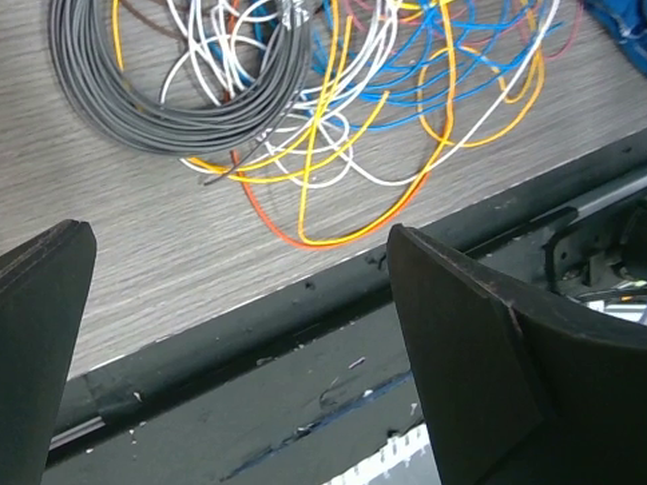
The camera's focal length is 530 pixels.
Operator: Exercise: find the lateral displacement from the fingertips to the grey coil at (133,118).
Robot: Left: 49 mm.
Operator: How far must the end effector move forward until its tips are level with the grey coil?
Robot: Roughly 87 mm.
